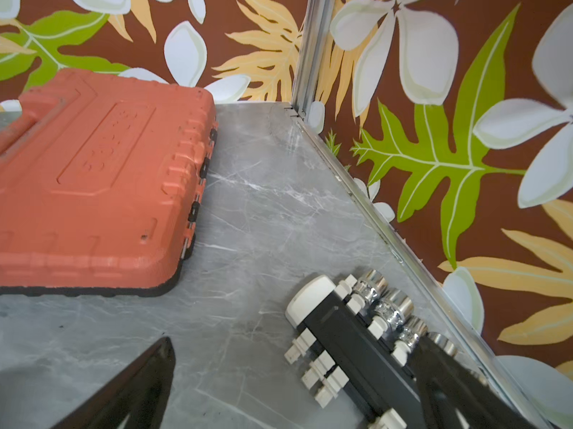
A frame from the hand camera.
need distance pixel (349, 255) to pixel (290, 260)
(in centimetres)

~7.0 cm

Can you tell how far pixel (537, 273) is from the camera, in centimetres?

I'd say 22.2 cm.

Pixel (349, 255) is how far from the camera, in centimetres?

Approximately 27.4 cm.

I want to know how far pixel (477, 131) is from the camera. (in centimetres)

Estimated at 24.5 cm.

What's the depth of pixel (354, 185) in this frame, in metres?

Around 0.401 m.

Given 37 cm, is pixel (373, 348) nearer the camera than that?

Yep.

